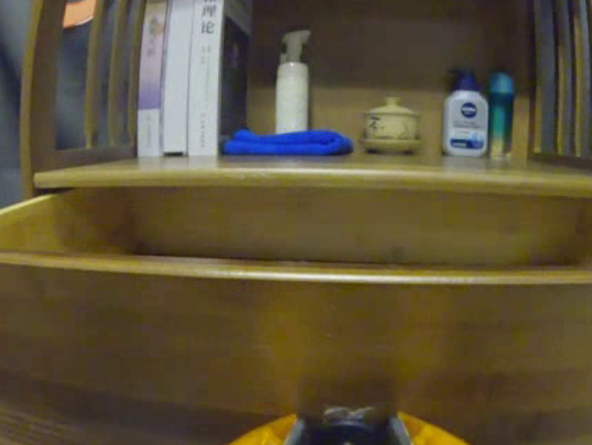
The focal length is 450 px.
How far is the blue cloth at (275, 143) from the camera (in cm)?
52.0
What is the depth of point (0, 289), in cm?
12.9
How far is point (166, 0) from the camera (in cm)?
43.7
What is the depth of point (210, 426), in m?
0.144
